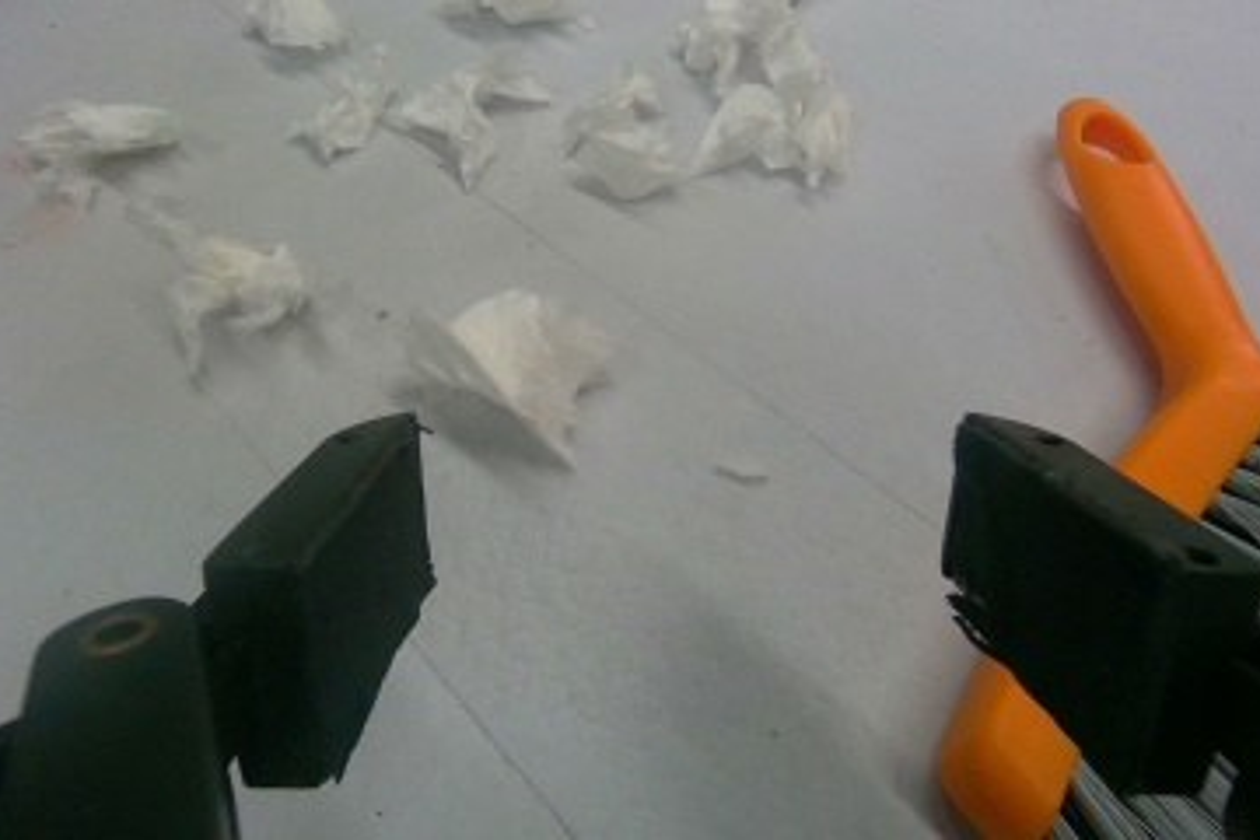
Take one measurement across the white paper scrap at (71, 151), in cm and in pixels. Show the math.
Physical span ≈ 3.7 cm
Edges: (37, 177), (136, 105)
Span in the image = √((136 - 37)² + (177 - 105)²) = 122 px
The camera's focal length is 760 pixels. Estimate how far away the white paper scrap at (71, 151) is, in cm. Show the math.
Distance = focal length · physical span / span in the image = 760 · 3.7 / 122 = 23.0 cm
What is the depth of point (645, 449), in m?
0.170
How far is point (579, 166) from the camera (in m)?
0.228
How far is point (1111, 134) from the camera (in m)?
0.215
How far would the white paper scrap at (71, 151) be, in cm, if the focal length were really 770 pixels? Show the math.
Distance = focal length · physical span / span in the image = 770 · 3.7 / 122 = 23.4 cm
